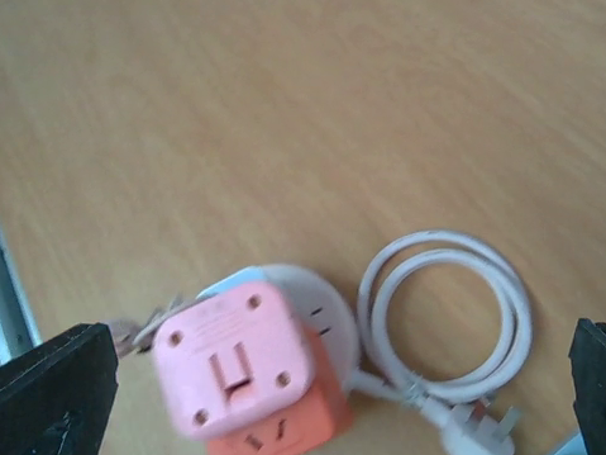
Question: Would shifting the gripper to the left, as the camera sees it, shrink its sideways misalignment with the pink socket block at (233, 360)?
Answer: Yes

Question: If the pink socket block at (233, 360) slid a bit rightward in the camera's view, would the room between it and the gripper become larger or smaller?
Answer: Smaller

